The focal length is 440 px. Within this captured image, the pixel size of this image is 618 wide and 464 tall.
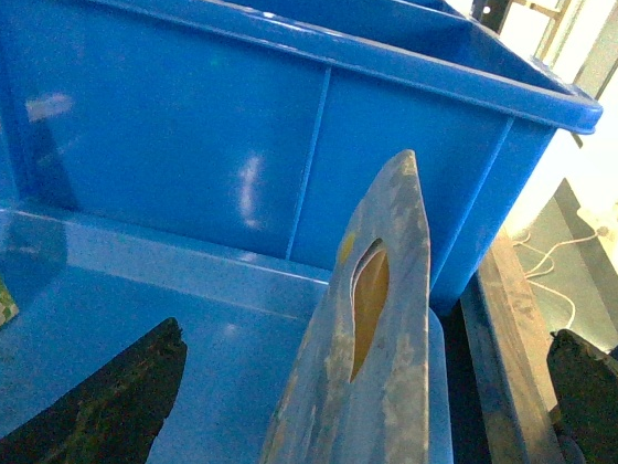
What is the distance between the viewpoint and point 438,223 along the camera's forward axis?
0.28m

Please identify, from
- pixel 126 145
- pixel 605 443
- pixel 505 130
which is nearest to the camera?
pixel 605 443

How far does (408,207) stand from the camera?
4.78 inches

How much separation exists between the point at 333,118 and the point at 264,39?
5.5 centimetres

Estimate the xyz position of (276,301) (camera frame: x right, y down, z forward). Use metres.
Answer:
(-0.022, 0.046, 0.295)

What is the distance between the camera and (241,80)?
9.49 inches

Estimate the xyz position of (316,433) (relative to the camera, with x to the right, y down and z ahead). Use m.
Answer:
(0.002, 0.051, 0.111)

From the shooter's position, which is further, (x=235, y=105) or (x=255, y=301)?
(x=255, y=301)

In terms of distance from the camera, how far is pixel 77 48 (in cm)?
24.5

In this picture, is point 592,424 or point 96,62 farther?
point 96,62

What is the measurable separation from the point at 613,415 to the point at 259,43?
209 mm

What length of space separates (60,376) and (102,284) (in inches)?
2.82

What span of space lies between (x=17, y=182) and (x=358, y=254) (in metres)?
0.27

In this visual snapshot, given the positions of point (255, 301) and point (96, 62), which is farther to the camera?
point (255, 301)

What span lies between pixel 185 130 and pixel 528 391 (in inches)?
9.80

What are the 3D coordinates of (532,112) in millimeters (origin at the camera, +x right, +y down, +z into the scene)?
(116, -62, 223)

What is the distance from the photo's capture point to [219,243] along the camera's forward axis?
30.8 centimetres

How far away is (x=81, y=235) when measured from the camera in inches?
11.88

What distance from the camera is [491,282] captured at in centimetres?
31.7

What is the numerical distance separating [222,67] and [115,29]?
0.06 meters

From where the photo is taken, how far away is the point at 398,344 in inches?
3.09

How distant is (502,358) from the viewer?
260mm

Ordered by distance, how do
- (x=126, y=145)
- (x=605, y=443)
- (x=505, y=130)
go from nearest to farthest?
(x=605, y=443)
(x=505, y=130)
(x=126, y=145)
